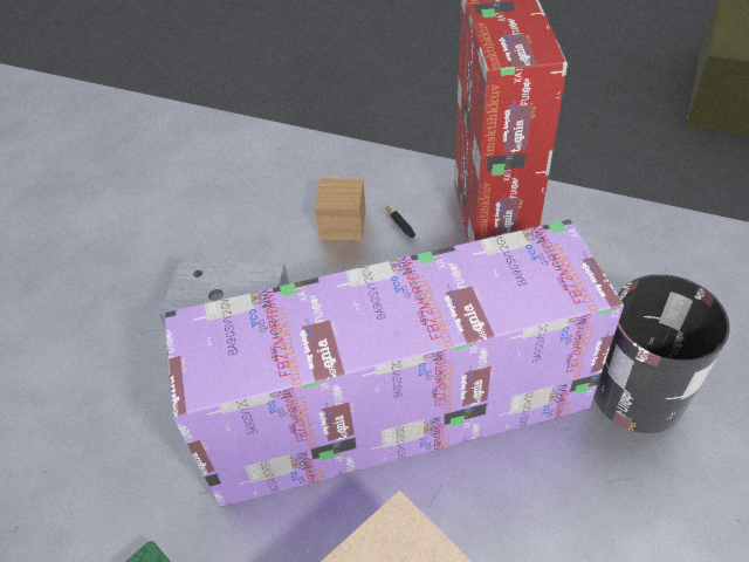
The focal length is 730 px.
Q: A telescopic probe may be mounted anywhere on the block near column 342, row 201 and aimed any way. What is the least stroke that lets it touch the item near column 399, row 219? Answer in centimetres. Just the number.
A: 1.6
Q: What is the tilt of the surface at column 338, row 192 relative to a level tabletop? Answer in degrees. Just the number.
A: 0
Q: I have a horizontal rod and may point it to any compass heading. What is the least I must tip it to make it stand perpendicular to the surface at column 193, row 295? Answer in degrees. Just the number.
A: 90
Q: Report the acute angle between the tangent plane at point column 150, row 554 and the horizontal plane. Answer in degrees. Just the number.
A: 0
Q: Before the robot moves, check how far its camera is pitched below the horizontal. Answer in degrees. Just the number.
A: 50
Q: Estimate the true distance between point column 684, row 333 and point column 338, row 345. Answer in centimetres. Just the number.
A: 23.2
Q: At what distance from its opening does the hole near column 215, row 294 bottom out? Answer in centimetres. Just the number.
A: 0.4
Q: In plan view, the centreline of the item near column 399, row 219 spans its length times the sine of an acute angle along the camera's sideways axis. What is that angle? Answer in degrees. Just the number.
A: 26
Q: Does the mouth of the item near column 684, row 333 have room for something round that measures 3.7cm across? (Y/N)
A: Y
